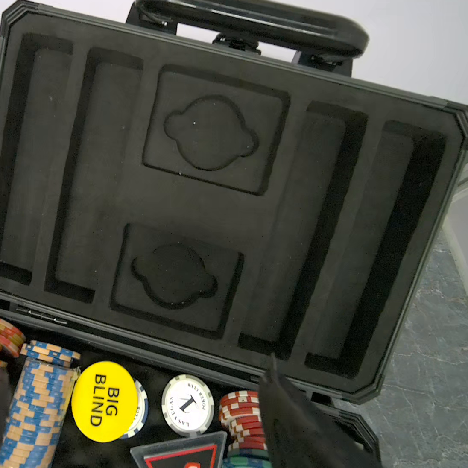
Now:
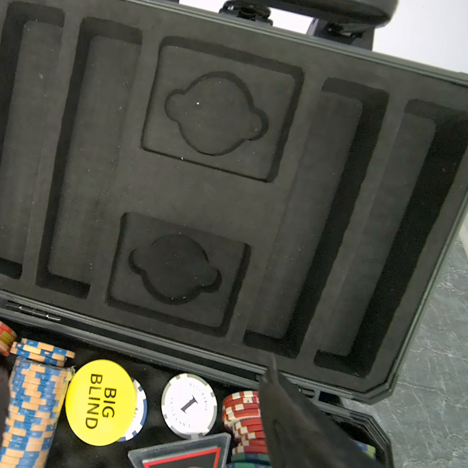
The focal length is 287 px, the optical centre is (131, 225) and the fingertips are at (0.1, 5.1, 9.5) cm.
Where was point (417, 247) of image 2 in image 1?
[398, 256]
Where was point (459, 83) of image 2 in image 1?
[431, 106]
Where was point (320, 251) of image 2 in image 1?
[309, 259]
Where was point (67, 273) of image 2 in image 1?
[73, 279]
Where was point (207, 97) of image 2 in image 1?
[203, 117]
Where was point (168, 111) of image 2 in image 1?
[167, 130]
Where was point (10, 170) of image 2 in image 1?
[22, 184]
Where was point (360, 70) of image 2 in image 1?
[341, 94]
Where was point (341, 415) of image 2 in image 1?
[332, 414]
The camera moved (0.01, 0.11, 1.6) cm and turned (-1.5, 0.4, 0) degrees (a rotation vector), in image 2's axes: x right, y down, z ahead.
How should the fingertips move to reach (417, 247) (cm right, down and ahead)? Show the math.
Same point in image 1: (398, 256)
Lens distortion: small
With the camera's turn undone = (398, 256) rotated by (1.5, -0.4, 0) degrees = (394, 248)
Parallax in x = 394 − 417 = -23 px
Pixels from centre = 394 − 131 = 263 px
Depth = (focal length × move right − pixels from centre × move ahead) / parallax = (287 × 0.01 − 263 × 1.6) / (-23) = (2.87 − 420.8) / (-23) = -417.93 / (-23) = 18.2 cm
Right of the camera = (x − centre x) × depth / focal length = (417 − 131) × 18.2 / 287 = 18.1 cm
Down from the camera = (y − centre y) × depth / focal length = (247 − 225) × 18.2 / 287 = 1.4 cm
Offset = (right, down, depth) − fingertips = (18.1, 1.4, 18.2) − (0.1, 5.1, 9.5) = (18.0, -3.7, 8.7) cm
If I closed now, would that point be between the fingertips? no
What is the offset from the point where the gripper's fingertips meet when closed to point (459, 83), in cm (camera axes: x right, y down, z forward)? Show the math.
Same point in image 1: (431, 106)
Lens distortion: small
With the camera's turn undone = (431, 106) rotated by (1.5, -0.4, 0) degrees = (430, 98)
Parallax in x = 430 − 459 = -29 px
Pixels from centre = 430 − 131 = 299 px
Depth = (focal length × move right − pixels from centre × move ahead) / parallax = (287 × 0.01 − 299 × 1.6) / (-29) = (2.87 − 478.4) / (-29) = -475.53 / (-29) = 16.4 cm
Right of the camera ≈ 18.9 cm
Down from the camera ≈ -7.5 cm
Offset = (right, down, depth) − fingertips = (18.9, -7.5, 16.4) − (0.1, 5.1, 9.5) = (18.8, -12.6, 6.9) cm
If I closed now, would that point be between the fingertips? no
